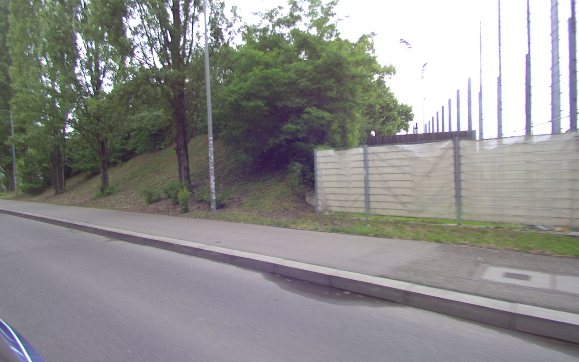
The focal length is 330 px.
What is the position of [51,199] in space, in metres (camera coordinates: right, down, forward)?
(-20.09, 1.51, 27.33)

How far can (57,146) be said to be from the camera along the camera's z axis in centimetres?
2890

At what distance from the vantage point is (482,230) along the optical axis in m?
7.60

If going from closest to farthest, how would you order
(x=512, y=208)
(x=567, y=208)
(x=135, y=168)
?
1. (x=567, y=208)
2. (x=512, y=208)
3. (x=135, y=168)

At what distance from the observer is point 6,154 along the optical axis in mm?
39777

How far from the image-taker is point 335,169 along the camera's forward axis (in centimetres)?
1065

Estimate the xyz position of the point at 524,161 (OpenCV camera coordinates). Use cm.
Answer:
(529, -43, 757)

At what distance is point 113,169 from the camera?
1155 inches

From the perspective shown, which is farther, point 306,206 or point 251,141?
point 251,141

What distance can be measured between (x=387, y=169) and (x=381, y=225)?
69.8 inches

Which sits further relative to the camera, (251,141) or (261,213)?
(251,141)

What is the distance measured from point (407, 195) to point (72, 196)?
26818 mm

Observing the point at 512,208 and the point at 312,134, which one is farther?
the point at 312,134

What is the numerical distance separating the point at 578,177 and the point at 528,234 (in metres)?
1.62

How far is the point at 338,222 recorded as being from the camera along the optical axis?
9678mm

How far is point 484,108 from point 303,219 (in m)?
9.53

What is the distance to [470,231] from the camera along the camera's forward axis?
739cm

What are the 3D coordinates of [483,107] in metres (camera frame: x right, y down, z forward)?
(8.28, -3.06, 14.31)

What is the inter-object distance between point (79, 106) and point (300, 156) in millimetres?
15796

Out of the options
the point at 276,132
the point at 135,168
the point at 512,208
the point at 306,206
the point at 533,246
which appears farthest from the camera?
the point at 135,168

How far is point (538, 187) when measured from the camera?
745 cm

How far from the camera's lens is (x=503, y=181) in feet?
25.9

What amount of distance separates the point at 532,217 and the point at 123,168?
91.9ft
